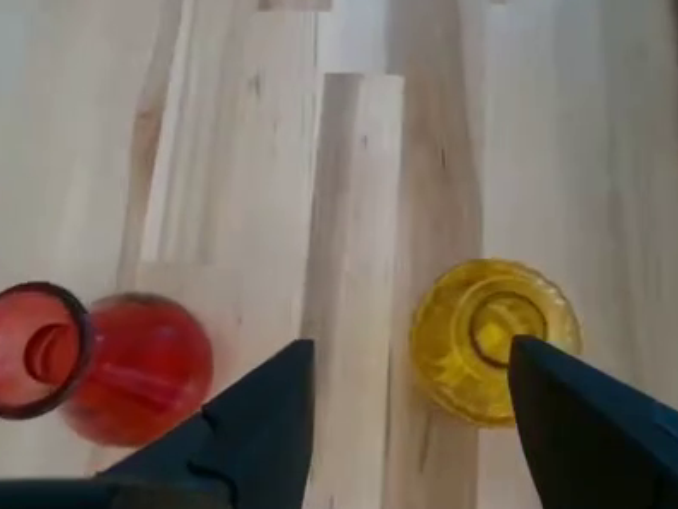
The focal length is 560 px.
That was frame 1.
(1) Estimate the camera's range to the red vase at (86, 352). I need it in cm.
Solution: around 17.5 centimeters
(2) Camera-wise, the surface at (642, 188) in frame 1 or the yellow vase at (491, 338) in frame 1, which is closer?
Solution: the yellow vase at (491, 338) in frame 1
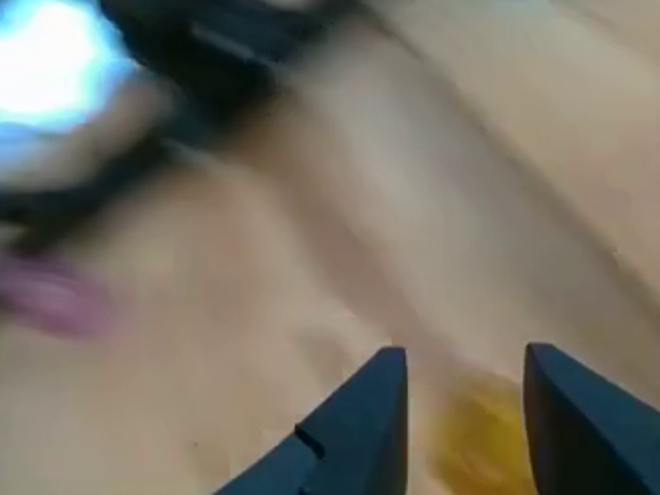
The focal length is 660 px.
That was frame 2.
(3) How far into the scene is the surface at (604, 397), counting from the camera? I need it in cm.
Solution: around 8.0 centimeters
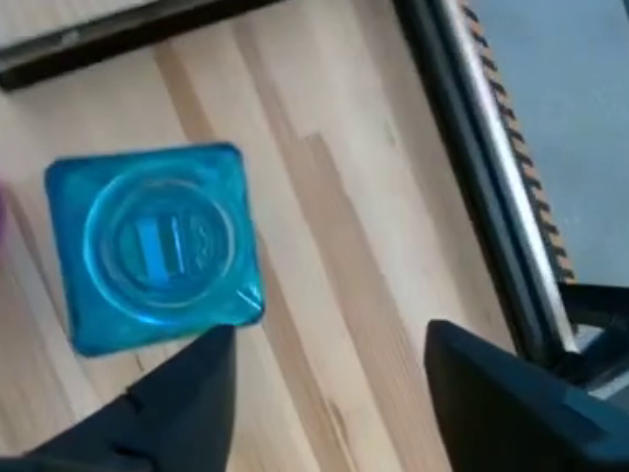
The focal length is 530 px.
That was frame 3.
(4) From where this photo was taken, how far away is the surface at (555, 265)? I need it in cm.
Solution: around 35.1 centimeters
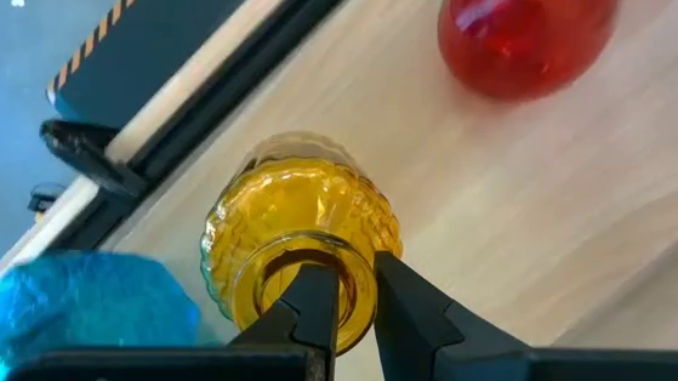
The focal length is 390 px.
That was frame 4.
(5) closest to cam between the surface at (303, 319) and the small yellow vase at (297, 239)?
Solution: the surface at (303, 319)
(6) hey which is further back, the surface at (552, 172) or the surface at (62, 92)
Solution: the surface at (62, 92)
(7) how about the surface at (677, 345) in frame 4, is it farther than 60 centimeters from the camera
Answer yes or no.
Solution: no
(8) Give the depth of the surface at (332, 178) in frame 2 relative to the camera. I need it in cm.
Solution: around 51.1 centimeters
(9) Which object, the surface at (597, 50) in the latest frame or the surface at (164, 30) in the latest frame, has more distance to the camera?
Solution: the surface at (164, 30) in the latest frame
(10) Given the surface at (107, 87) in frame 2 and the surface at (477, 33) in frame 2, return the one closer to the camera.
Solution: the surface at (477, 33) in frame 2
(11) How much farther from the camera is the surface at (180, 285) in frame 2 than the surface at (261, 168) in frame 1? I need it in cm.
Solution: 24.2 centimeters
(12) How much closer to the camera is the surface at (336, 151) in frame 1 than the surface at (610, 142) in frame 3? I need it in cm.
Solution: 119.6 centimeters
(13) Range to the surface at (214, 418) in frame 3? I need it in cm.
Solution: around 8.1 centimeters
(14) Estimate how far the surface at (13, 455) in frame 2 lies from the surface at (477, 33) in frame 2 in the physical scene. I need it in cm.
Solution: around 48.5 centimeters
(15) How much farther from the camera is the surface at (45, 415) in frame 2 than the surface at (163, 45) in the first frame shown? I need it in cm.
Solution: 22.8 centimeters
